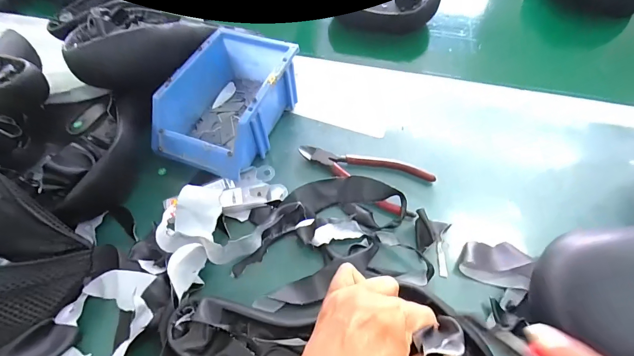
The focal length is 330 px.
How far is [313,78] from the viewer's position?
513mm

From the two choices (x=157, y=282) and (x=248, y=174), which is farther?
(x=248, y=174)

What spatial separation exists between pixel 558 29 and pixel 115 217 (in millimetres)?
859

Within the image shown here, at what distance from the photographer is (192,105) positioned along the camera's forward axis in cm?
42.3

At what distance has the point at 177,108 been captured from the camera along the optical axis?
401 mm

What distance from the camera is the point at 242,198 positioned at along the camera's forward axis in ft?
1.158

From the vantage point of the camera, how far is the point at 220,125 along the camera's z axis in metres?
0.428

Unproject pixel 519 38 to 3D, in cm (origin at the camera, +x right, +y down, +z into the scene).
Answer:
(45.2, -31.3, 73.4)

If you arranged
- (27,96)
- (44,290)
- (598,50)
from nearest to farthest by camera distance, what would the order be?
1. (44,290)
2. (27,96)
3. (598,50)

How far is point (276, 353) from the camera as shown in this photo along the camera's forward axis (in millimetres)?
247

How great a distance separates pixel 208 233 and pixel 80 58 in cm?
24.5

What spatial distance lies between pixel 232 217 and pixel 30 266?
0.175 meters

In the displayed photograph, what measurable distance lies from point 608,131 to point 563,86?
422 mm

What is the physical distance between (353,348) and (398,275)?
0.487 feet

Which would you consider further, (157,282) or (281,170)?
(281,170)

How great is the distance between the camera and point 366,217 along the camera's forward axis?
35.2cm

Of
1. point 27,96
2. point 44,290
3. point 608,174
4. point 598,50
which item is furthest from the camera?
point 598,50

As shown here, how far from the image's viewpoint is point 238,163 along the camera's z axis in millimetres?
363

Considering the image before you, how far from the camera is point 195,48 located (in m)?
0.415

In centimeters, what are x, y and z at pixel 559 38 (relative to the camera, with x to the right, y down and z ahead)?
(50.5, -29.1, 68.6)

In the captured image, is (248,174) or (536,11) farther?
(536,11)

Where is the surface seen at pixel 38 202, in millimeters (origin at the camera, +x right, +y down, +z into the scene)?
(-263, 23, 310)

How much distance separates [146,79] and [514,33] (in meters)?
0.759
